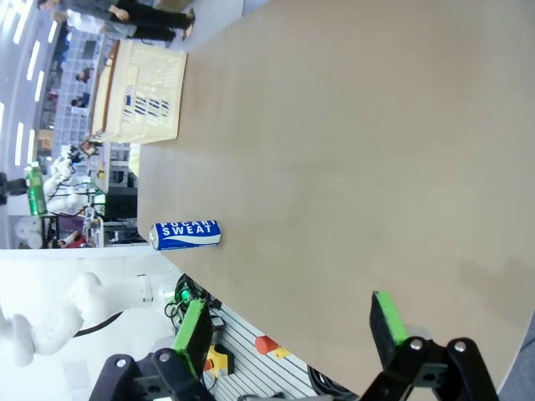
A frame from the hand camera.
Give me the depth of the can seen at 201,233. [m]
about 0.523m

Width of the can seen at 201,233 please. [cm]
about 4.4cm

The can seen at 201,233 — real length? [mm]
about 125mm

